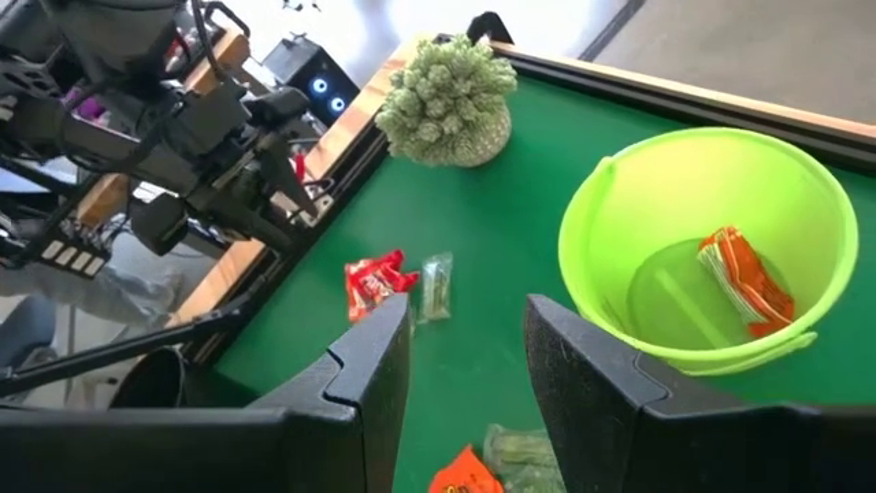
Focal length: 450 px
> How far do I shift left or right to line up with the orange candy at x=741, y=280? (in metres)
right 0.203m
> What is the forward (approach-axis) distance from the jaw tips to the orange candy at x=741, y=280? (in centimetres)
18.4cm
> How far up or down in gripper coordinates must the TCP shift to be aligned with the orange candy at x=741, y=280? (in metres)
down 0.077m
